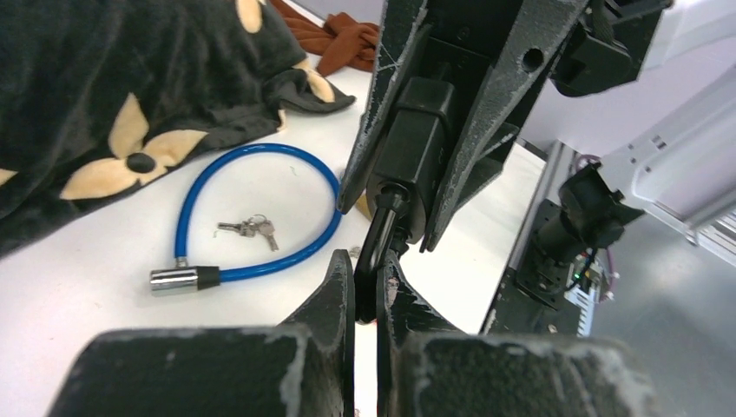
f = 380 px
Looking at the surface at 351,252 and the surface at 69,343, what sits nearer the lens is the surface at 69,343.
The surface at 78,248 has a depth from the camera of 35.8 cm.
A string stretched from the surface at 69,343 to the surface at 351,252 would measure 27.3 cm.
The distance between the lens and the surface at 128,85 is 36.7 cm.
The camera's distance to the surface at 47,72 comes out to 30.5 cm.
From the viewpoint of this photo, the surface at 303,184 is 48.9 cm away.
